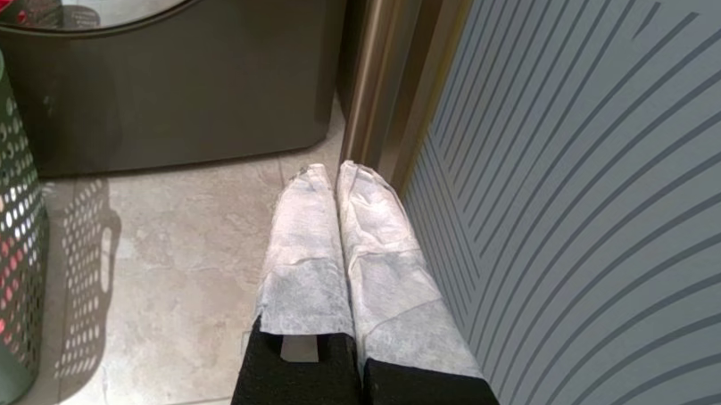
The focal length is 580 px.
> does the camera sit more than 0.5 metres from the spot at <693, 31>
No.
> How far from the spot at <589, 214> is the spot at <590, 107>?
That's roughly 0.046 metres.
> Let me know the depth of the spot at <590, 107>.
0.253 metres.
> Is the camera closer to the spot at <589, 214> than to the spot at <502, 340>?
Yes.
